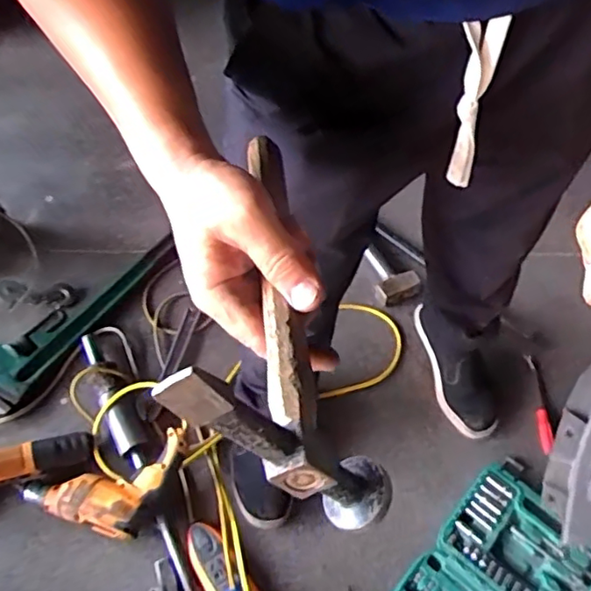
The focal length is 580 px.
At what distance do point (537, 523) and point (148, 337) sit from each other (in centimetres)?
82.0

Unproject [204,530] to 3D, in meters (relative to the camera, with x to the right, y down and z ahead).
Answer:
(-0.152, 0.392, 0.973)

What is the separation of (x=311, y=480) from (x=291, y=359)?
65mm

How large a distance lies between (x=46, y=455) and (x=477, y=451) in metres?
0.80

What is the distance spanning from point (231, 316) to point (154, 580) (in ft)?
2.52

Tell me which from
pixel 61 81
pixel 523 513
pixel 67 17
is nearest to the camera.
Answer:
pixel 67 17

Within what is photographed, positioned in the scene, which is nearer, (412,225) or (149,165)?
(149,165)

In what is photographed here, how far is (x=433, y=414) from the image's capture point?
116.9 cm

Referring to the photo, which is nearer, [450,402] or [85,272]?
[450,402]

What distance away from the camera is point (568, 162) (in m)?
0.65

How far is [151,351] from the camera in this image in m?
1.20

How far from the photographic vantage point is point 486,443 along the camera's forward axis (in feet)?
3.71

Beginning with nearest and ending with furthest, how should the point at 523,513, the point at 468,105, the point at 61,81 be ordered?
the point at 468,105, the point at 523,513, the point at 61,81

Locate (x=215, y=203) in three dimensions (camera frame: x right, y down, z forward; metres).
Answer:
(-0.047, -0.054, 0.341)

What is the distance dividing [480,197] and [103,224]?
1.00m

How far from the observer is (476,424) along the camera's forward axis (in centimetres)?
111.6

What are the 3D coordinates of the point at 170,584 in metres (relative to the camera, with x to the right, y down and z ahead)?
(-0.201, 0.465, 0.938)

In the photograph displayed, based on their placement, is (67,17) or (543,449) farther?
(543,449)

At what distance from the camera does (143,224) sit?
143.0 centimetres

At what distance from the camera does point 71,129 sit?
1.66m

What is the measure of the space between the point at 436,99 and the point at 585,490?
0.52 metres

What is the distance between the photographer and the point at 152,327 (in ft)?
4.06

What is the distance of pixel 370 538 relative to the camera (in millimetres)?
1012
